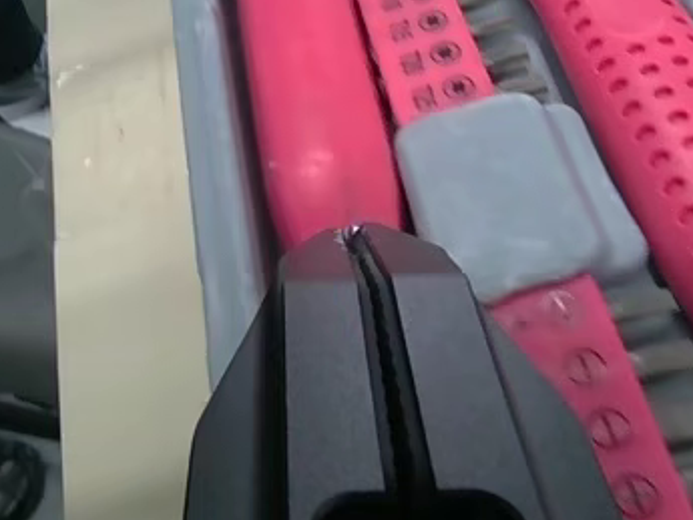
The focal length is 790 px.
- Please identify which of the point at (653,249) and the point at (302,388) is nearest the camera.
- the point at (302,388)
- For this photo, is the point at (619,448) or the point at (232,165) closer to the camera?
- It's the point at (619,448).
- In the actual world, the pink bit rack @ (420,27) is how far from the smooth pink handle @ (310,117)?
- About 2.6 centimetres, straight-line.
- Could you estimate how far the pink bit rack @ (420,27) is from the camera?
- 13.2 centimetres, roughly.
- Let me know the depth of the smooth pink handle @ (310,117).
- About 12.3 centimetres.
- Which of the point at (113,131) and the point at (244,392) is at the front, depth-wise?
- It's the point at (244,392).
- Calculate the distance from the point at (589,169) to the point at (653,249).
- 1.4 centimetres or so.
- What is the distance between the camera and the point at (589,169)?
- The camera is 11.6 centimetres from the point at (589,169).
